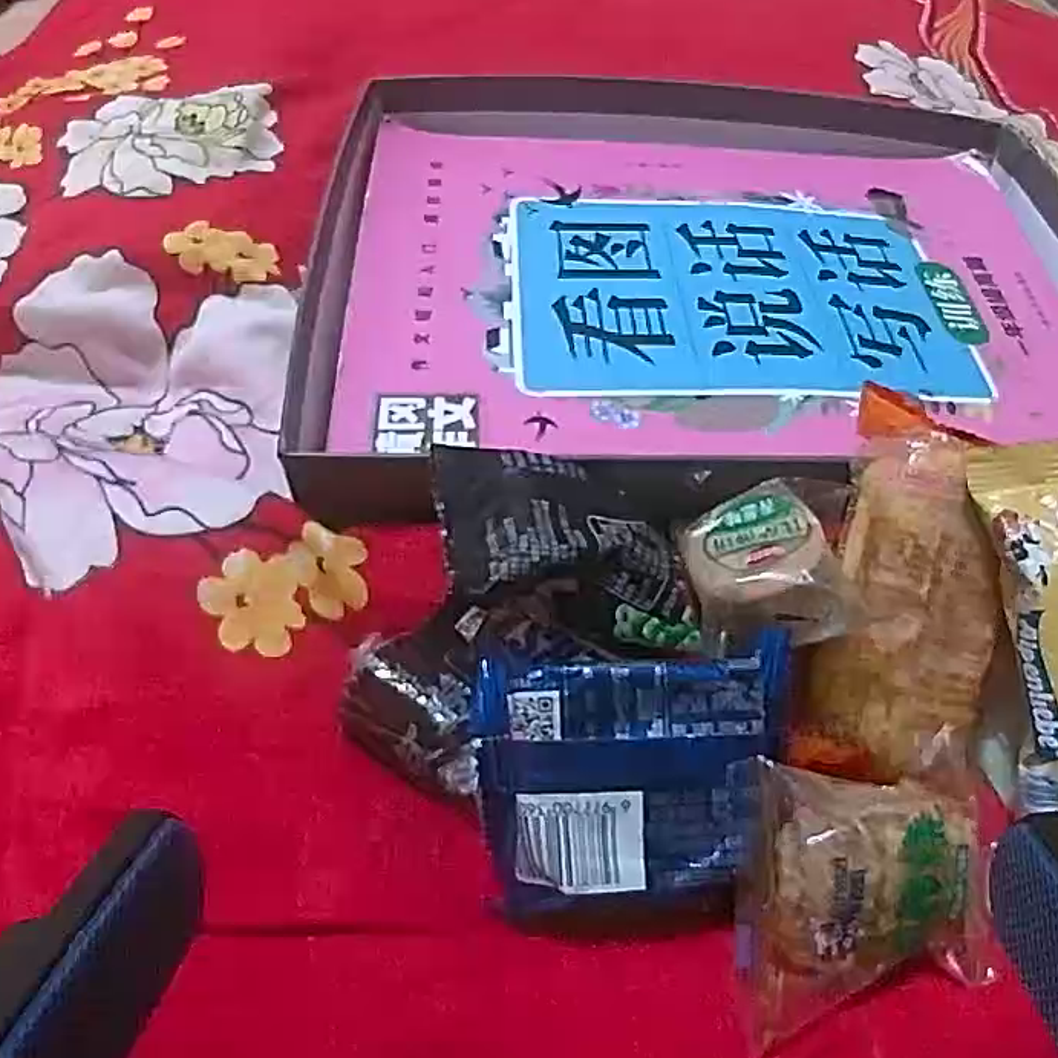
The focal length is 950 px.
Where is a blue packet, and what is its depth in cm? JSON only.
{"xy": [611, 801], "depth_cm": 19.3}
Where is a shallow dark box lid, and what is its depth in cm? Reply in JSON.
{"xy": [319, 357], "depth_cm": 27.5}
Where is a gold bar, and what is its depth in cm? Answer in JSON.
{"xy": [1055, 630], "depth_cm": 20.2}
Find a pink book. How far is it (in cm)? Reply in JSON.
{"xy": [734, 296], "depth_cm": 33.3}
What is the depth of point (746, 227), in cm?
36.2
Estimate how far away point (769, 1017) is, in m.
0.184
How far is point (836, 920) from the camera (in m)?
0.184
